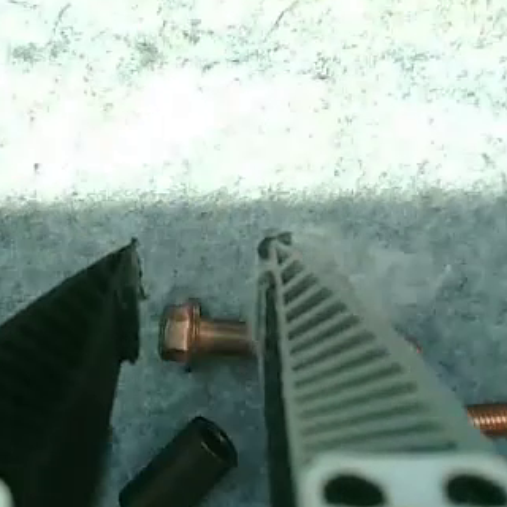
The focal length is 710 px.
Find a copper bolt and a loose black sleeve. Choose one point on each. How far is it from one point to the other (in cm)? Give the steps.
Copper bolt: pixel (198, 331), depth ≈ 20.6 cm
Loose black sleeve: pixel (179, 474), depth ≈ 20.5 cm
Difference in the image plane ≈ 4.1 cm
Depth difference = 20.6 − 20.5 = 0.1 cm
Straight-line distance = √(difference in the image plane² + depth difference²) = √(4.1² + 0.1²) = 4.1 cm
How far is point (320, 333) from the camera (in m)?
0.10
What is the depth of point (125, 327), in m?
0.12
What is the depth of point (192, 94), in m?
0.20
